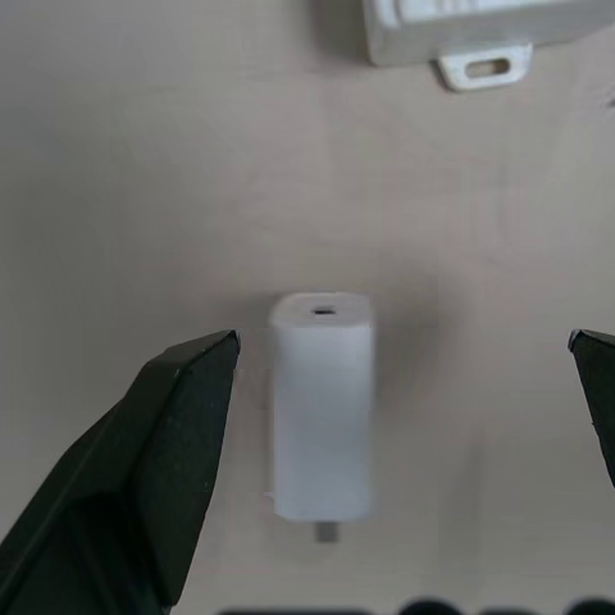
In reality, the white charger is 0.9 in wide.
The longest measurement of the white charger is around 2.2 in.
